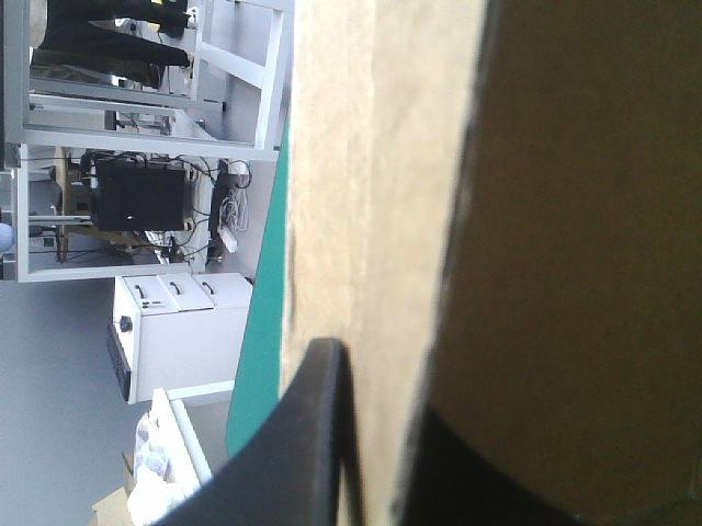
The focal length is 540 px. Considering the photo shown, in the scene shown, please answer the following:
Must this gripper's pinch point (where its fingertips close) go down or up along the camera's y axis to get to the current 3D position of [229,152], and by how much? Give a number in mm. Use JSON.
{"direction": "up", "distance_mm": 297}

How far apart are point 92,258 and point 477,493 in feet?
9.887

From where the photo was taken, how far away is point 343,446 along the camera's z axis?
0.101 meters

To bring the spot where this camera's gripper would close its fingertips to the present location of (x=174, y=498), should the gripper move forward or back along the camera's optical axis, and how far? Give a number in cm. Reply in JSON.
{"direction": "forward", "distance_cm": 91.6}

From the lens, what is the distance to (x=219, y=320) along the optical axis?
2.095 m

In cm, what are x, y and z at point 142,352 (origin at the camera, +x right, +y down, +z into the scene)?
(-73.8, 42.0, 197.1)

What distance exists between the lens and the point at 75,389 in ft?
8.344

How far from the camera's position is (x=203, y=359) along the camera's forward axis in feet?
6.925

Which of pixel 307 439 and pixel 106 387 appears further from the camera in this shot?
pixel 106 387

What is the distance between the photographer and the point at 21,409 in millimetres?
2379

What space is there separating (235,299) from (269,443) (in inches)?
84.69

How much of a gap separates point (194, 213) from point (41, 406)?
42.33 inches

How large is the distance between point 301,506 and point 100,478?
2461 millimetres

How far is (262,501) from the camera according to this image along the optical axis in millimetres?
63

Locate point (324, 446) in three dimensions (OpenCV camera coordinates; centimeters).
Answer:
(-0.3, 2.9, 7.6)

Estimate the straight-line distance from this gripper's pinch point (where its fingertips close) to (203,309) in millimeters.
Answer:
2017

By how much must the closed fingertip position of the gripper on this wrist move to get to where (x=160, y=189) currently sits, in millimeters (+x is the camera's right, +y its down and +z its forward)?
(-867, -252, 2414)

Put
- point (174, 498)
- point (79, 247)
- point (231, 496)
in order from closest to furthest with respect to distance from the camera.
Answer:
1. point (231, 496)
2. point (174, 498)
3. point (79, 247)

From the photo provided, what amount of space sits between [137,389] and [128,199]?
89.5 cm

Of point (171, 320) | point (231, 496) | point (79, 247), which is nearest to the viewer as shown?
point (231, 496)

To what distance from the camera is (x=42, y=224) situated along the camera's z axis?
2.614m

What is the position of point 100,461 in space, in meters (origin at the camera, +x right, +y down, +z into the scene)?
(-0.991, 0.911, 2.206)

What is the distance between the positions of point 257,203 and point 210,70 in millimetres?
859

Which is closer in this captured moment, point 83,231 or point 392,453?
point 392,453

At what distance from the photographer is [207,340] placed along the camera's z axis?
2.093 meters

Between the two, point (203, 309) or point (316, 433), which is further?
point (203, 309)

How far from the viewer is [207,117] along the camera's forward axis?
2.731 m
